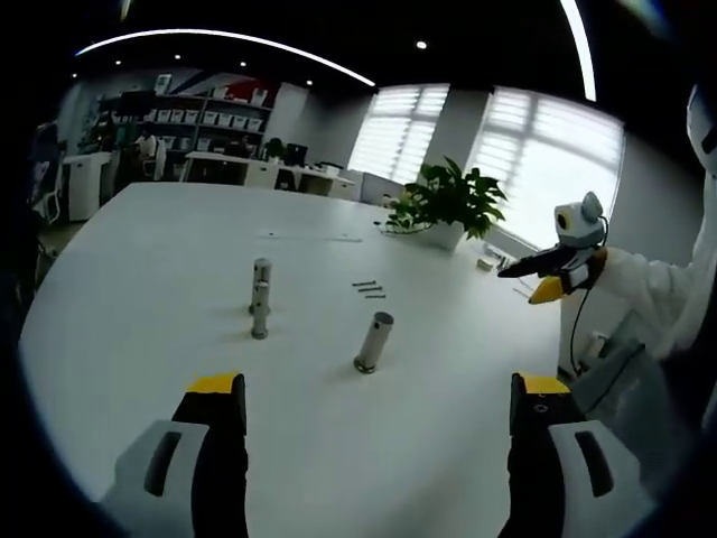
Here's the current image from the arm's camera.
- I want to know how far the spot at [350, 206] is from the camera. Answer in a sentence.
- The spot at [350, 206] is at a depth of 112.3 cm.
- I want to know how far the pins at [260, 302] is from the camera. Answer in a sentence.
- The pins at [260, 302] is at a depth of 20.1 cm.
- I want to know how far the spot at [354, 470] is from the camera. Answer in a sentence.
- The spot at [354, 470] is at a depth of 12.8 cm.
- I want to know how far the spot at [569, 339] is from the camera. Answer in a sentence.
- The spot at [569, 339] is at a depth of 168.5 cm.
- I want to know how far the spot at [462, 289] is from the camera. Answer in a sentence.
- The spot at [462, 289] is at a depth of 55.8 cm.
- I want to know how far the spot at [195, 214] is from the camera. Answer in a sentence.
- The spot at [195, 214] is at a depth of 43.5 cm.
